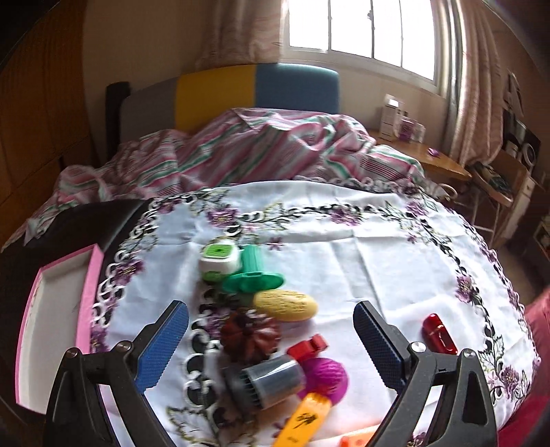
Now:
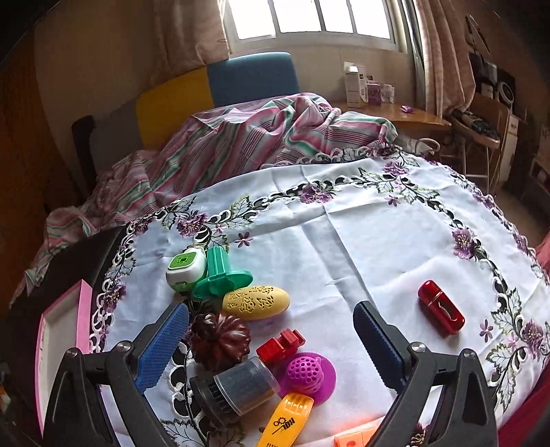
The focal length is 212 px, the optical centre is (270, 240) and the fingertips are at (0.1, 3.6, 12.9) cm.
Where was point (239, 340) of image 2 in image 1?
[271, 338]
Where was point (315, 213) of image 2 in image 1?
[344, 234]
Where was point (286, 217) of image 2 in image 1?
[317, 232]
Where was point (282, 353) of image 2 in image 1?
[309, 355]
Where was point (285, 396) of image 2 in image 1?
[307, 394]
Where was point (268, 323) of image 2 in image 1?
[294, 327]
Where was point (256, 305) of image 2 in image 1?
[289, 308]
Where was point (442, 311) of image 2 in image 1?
[441, 342]
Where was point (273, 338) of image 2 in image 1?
[305, 340]
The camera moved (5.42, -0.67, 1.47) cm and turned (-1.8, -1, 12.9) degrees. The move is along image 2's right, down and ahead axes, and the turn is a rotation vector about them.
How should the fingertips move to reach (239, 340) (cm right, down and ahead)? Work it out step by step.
In image 1: (271, 338)
Lens distortion: too large to triangulate
Depth by eye ≈ 17.8 cm
Right of the camera ≈ -2.8 cm
Down from the camera ≈ 9.2 cm
From the fingertips = (right, down, depth) - fingertips = (-2.8, 9.2, 17.8) - (0.1, 3.6, 12.9) = (-2.9, 5.6, 4.9) cm
If I closed now, would that point be between the fingertips? no
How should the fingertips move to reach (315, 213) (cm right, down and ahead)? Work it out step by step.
In image 1: (344, 234)
Lens distortion: too large to triangulate
Depth by eye ≈ 33.1 cm
Right of the camera ≈ 7.2 cm
Down from the camera ≈ -4.3 cm
From the fingertips = (right, down, depth) - fingertips = (7.2, -4.3, 33.1) - (0.1, 3.6, 12.9) = (7.1, -7.9, 20.2) cm
If I closed now, would that point be between the fingertips? no
